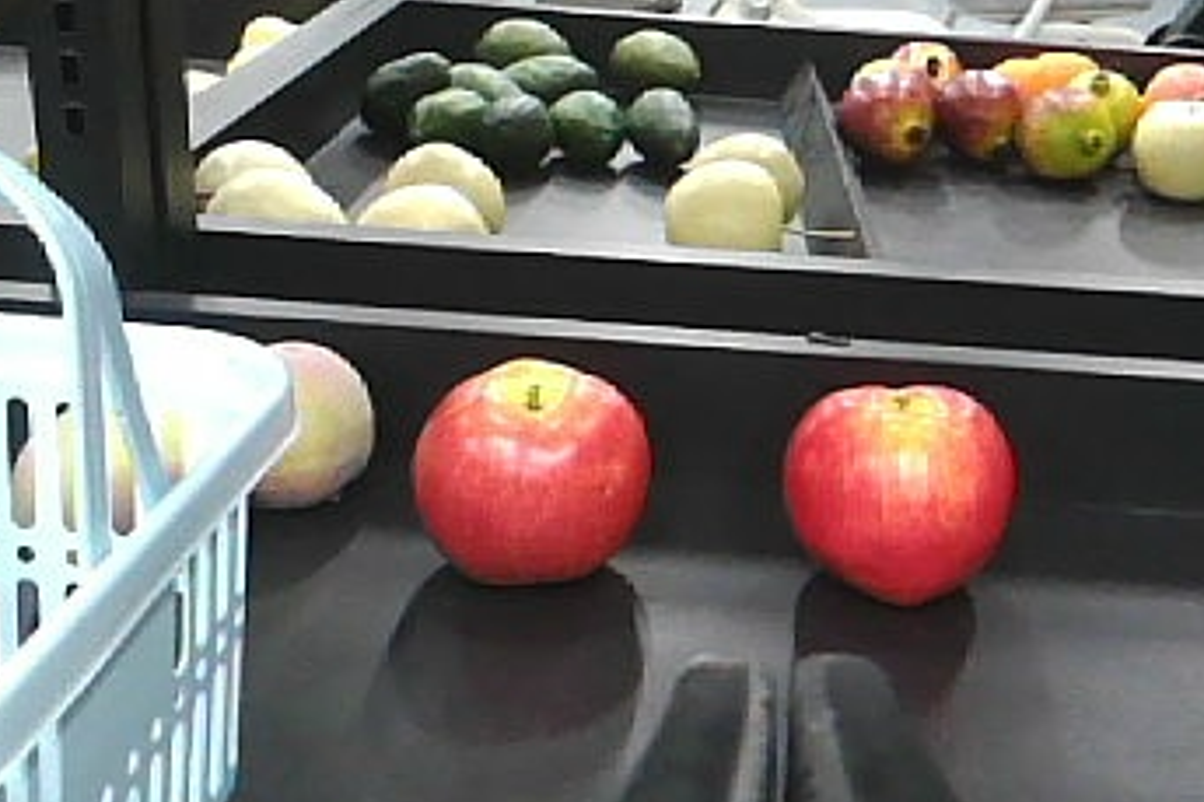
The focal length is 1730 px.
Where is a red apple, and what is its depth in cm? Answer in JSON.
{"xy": [533, 464], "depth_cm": 69.3}
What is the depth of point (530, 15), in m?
1.58
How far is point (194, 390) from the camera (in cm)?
55.7
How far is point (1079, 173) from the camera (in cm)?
138.2
